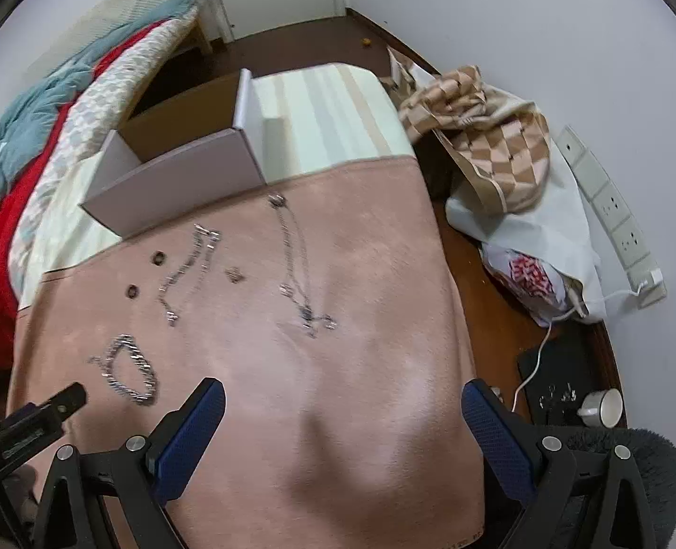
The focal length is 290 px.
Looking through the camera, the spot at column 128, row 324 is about 0.211 metres away.
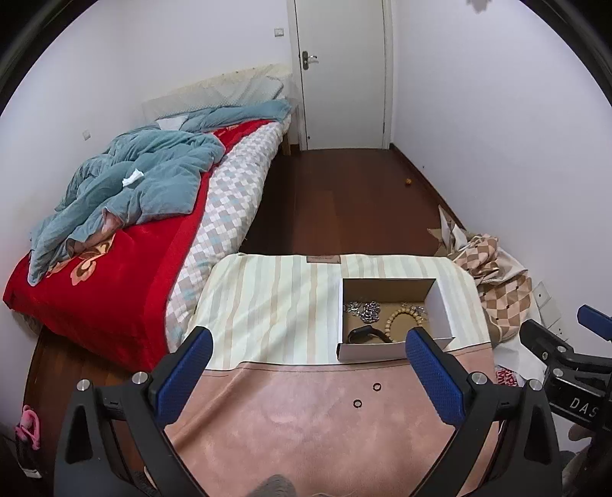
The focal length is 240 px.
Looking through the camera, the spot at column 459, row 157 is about 1.050 metres away.
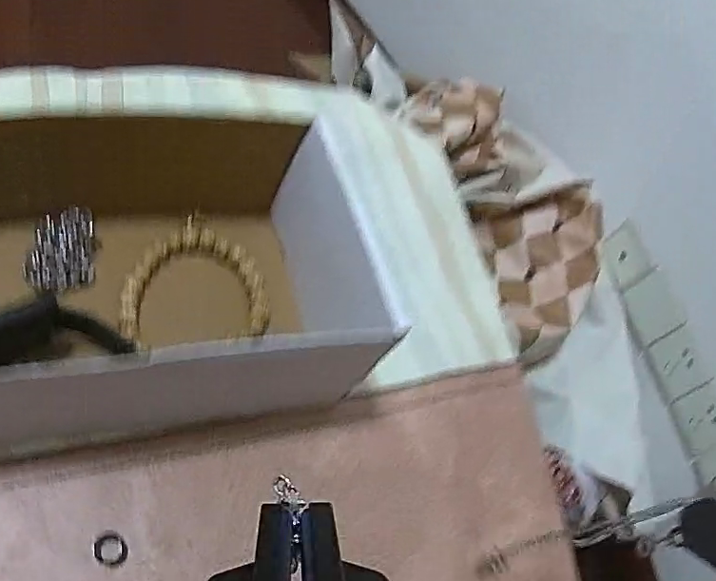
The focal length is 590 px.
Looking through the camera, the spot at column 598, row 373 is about 0.764 metres away.
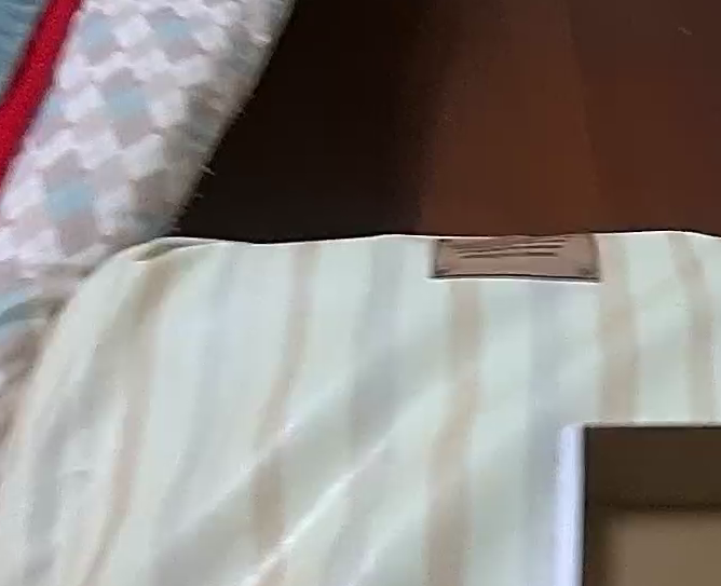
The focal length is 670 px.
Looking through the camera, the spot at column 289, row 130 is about 1.127 metres away.
